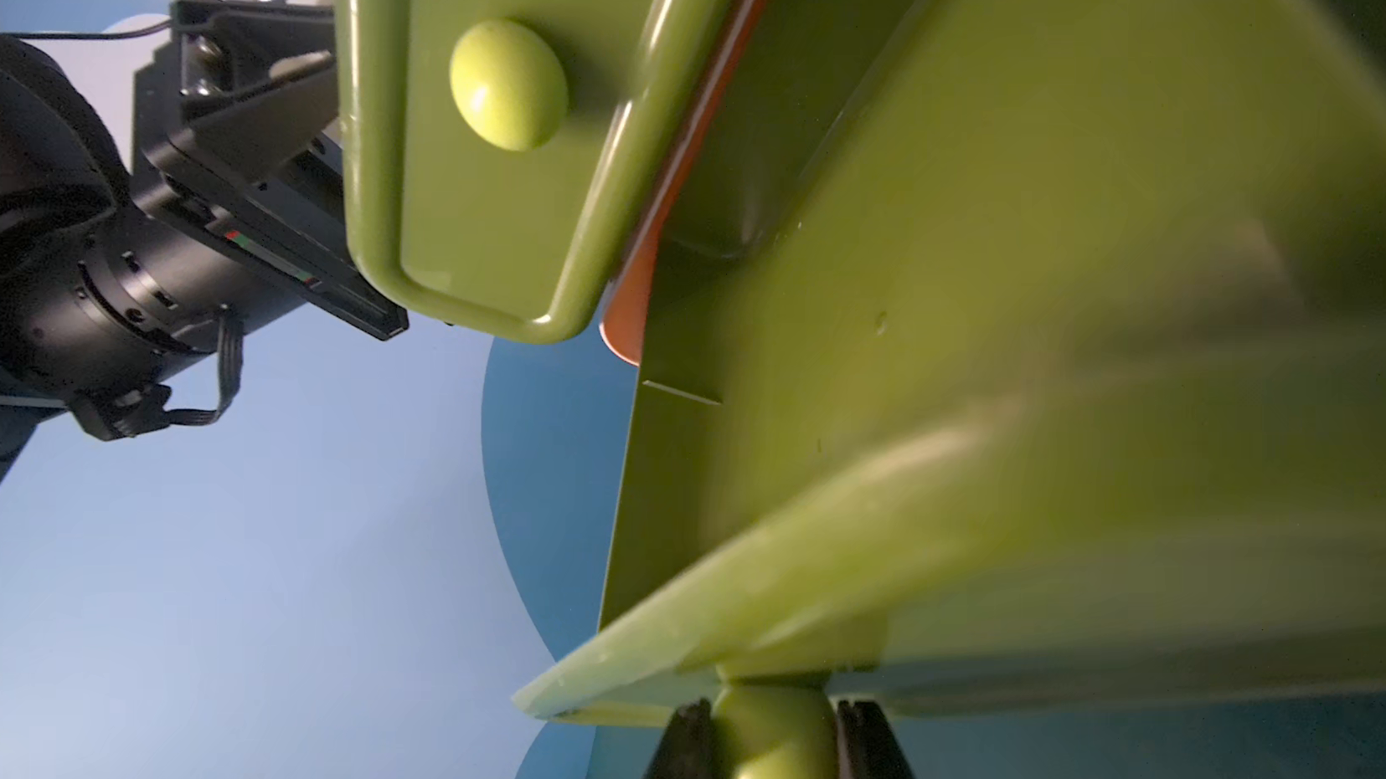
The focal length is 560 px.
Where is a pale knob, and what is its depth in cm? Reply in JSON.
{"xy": [506, 84], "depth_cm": 10.8}
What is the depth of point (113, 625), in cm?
48.9
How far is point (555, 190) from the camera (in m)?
0.15
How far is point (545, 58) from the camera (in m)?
0.11
